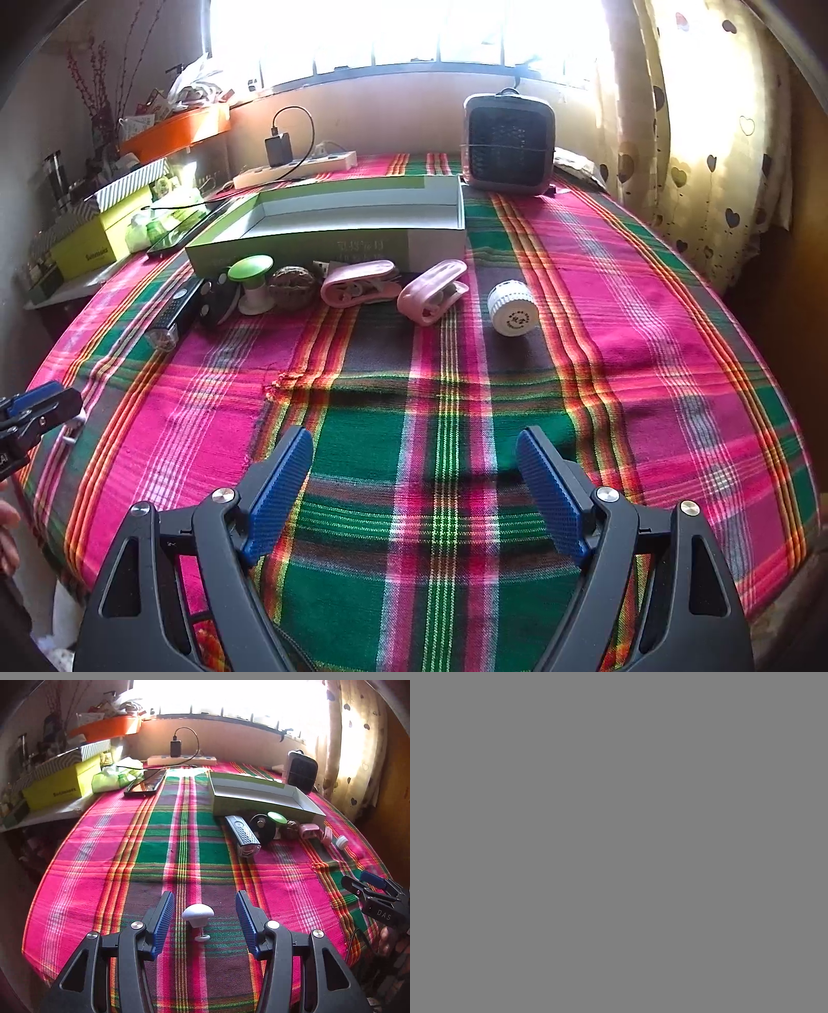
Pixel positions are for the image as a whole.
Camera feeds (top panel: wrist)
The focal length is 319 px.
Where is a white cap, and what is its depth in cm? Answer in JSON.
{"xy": [511, 308], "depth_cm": 15.9}
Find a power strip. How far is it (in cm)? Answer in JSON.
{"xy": [295, 168], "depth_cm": 49.6}
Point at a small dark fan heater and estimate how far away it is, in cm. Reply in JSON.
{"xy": [508, 145], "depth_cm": 31.0}
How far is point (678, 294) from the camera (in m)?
0.201
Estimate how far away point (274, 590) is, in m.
0.083
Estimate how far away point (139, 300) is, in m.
0.240
